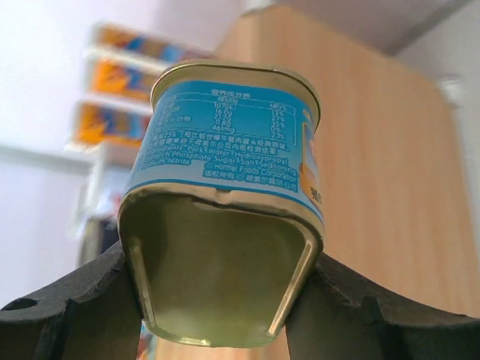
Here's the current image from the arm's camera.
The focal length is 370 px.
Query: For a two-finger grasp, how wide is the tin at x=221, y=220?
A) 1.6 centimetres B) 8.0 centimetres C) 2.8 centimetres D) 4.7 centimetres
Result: D
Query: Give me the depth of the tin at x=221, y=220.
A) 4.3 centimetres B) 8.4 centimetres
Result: B
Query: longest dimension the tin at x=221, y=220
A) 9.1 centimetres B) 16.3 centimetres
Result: A
